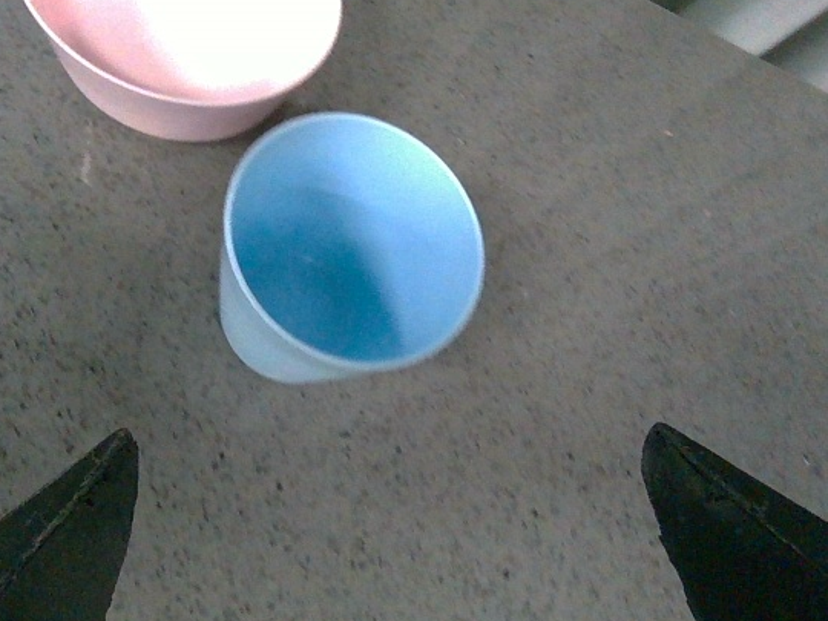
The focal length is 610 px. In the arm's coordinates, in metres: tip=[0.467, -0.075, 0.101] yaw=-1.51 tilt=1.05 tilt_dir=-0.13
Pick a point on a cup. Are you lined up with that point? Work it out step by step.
Cup: pixel (353, 252)
Where the gripper would land if lowered straight down: (231, 541)
Error right in the image ≈ 0.028 m
Error up in the image ≈ 0.098 m
Image right, in the arm's axes = (cos(yaw), sin(yaw)) = (cos(-1.51), sin(-1.51)) = (0.061, -0.998)
Image up, in the arm's axes = (-sin(yaw), cos(yaw)) = (0.998, 0.061)
Move = error right * image right + error up * image up = 0.028 * (0.061, -0.998) + 0.098 * (0.998, 0.061) = (0.100, -0.022) m
Target = tip + move = (0.467, -0.075) + (0.100, -0.022) = (0.567, -0.097) m
Length of the move = sqrt(0.100^2 + (-0.022)^2) = 0.102 m
Lined up (within 0.02 m)? 0.102 >= 0.02, so no
